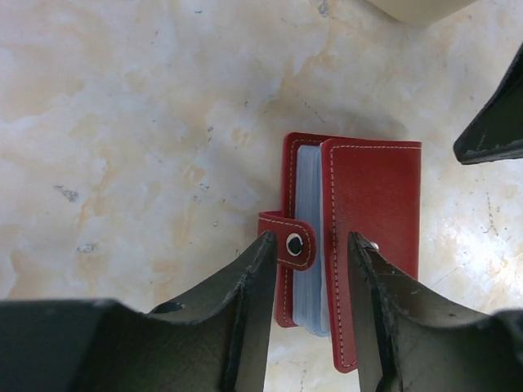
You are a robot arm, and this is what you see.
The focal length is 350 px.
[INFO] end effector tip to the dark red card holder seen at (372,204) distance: 3.6 cm.
